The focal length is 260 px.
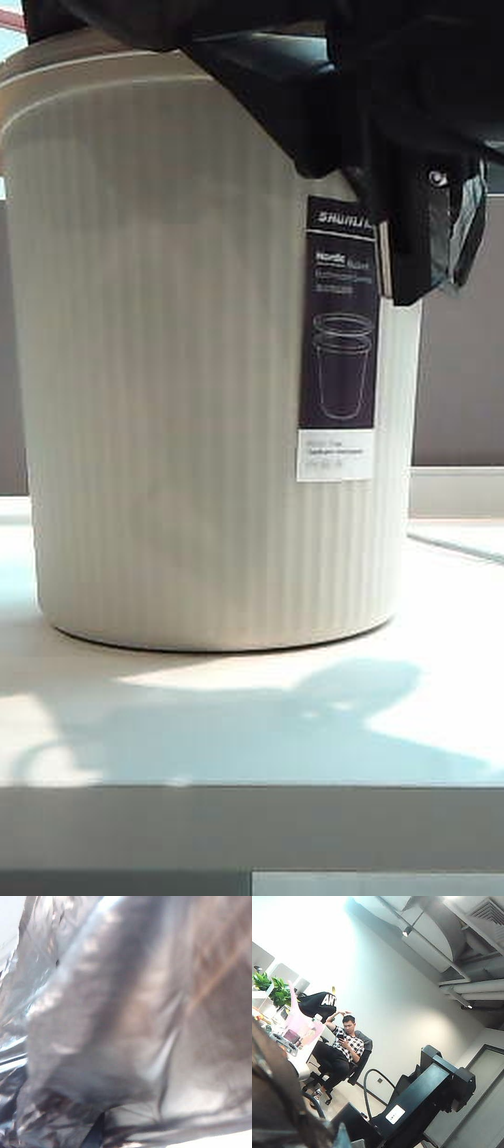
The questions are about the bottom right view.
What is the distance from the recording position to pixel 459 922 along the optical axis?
456.0 cm

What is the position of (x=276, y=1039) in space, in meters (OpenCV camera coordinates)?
(-0.483, 0.085, 1.224)

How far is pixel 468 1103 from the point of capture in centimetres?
482.7

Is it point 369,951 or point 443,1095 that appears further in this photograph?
point 369,951

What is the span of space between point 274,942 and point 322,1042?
7.236 ft

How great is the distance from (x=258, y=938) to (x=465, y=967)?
12.391 ft

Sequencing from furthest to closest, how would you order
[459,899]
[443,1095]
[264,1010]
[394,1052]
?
[394,1052] > [459,899] > [264,1010] > [443,1095]

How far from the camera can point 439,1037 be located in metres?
5.72

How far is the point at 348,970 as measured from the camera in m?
5.02

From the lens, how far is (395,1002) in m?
5.36

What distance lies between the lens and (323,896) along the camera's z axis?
484.1 centimetres

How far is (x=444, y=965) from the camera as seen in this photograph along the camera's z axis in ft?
17.43

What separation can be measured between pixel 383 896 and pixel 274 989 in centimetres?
327.9

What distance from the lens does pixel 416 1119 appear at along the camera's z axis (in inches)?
14.74

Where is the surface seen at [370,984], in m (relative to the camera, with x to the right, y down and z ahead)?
(-0.149, -0.739, 5.170)

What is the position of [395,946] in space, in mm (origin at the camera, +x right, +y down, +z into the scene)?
(341, -1487, 5312)

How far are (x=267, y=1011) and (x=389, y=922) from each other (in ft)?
13.18

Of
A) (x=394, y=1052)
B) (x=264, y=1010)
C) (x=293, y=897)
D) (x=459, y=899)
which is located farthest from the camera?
(x=394, y=1052)

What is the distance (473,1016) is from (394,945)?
7.683 ft

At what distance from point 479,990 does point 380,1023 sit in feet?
6.11

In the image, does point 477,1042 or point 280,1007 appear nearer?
point 280,1007

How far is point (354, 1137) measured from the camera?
11.16 inches

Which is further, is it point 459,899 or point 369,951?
point 369,951
